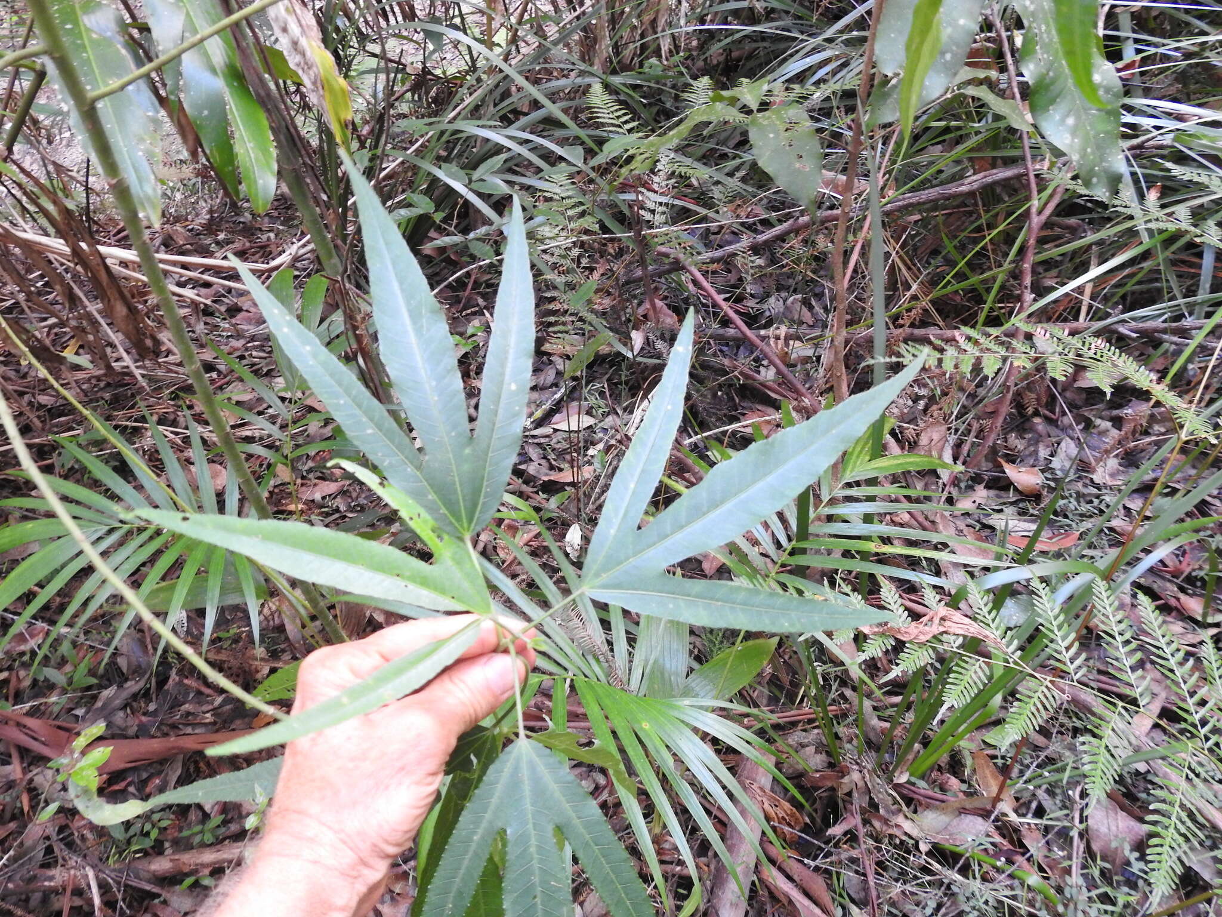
the dead twig at x=748, y=333 farther than the fallen dead leaf at x=935, y=627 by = 0.352 m
sensor-to-spot at x=730, y=59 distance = 1.469 m
proximity winner the spot at x=438, y=457 vs the spot at x=14, y=642 = the spot at x=438, y=457
the spot at x=987, y=222 depth from viewpoint = 1.164 m
line length the dead twig at x=748, y=333 to the fallen dead leaf at x=935, y=627 = 0.481 m
